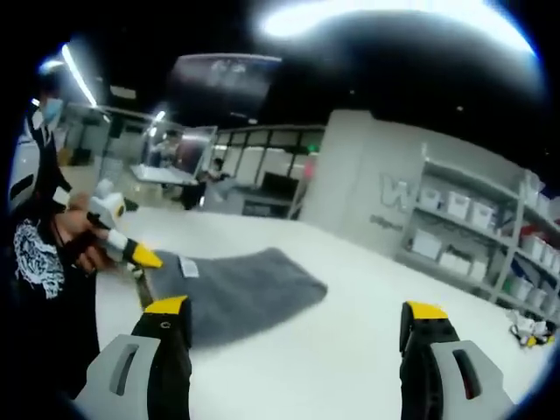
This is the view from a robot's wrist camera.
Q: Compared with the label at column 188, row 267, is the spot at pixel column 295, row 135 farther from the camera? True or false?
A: true
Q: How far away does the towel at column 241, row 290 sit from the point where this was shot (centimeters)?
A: 29.0 cm, roughly.
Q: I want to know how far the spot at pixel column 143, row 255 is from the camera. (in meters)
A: 0.201 m.
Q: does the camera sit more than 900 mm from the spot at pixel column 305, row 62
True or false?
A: true
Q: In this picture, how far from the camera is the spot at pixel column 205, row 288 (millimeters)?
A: Roughly 259 mm from the viewpoint.
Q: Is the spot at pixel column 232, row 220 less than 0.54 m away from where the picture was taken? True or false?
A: false
